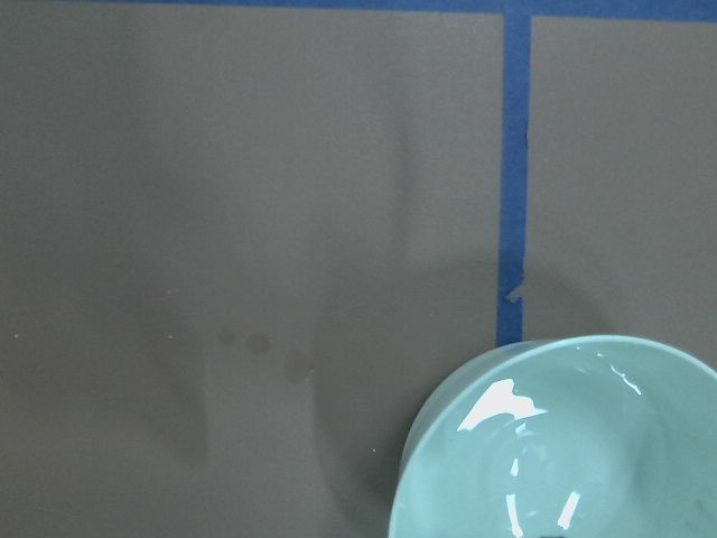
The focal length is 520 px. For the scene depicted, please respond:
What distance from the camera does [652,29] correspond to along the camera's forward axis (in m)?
0.186

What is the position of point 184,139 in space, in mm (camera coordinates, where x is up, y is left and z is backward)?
(45, 60, -178)

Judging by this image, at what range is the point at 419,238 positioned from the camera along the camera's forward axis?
18.7cm

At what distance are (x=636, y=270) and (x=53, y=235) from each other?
20.9 centimetres

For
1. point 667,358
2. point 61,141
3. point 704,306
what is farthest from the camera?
point 704,306

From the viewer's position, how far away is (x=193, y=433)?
0.187m

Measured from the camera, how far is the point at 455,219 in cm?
18.7

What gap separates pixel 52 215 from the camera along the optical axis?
177 mm

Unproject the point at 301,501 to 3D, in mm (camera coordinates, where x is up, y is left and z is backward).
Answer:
(-85, 21, -192)

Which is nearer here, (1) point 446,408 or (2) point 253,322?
(1) point 446,408

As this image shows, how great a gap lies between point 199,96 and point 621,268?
163 millimetres

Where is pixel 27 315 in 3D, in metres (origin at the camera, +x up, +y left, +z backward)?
(-0.015, 0.115, -0.179)

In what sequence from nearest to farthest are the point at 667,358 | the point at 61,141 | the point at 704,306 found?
the point at 667,358 → the point at 61,141 → the point at 704,306

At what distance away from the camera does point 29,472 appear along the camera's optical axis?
184 mm

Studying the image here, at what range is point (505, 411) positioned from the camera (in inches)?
7.46

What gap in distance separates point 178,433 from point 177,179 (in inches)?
3.54

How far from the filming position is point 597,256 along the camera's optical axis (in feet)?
0.629

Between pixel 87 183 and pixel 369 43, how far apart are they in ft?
0.352

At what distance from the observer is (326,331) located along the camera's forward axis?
0.614 feet

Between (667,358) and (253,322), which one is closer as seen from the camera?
(667,358)

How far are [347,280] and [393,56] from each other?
80mm

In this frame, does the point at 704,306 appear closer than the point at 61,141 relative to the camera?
No

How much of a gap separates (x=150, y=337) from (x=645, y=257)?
7.18 inches
